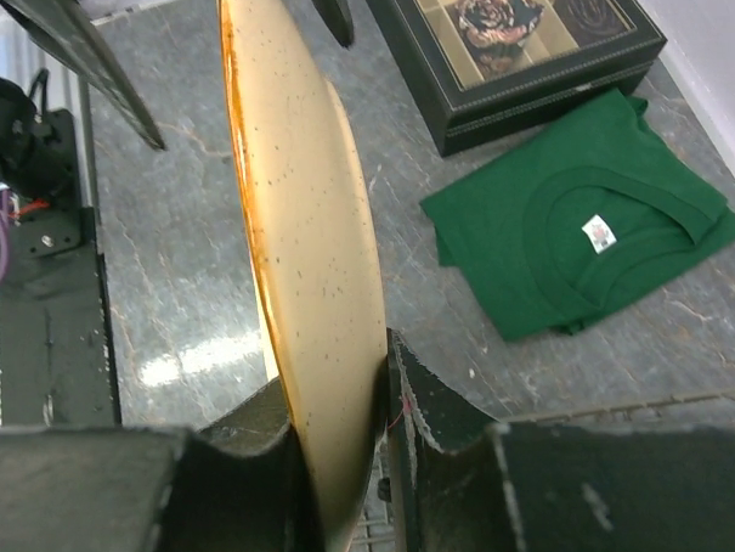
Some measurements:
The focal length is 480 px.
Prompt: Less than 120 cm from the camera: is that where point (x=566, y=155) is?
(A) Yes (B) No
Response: A

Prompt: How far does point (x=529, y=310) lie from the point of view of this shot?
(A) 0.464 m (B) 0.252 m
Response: A

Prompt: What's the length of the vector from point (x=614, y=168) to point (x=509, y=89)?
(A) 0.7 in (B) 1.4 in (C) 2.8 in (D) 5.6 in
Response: D

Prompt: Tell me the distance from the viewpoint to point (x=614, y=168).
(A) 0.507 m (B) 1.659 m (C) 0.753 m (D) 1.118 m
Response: A

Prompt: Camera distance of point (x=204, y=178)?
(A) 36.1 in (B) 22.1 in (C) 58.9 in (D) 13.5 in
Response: B

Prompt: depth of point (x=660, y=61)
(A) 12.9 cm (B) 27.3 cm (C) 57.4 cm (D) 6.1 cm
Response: C

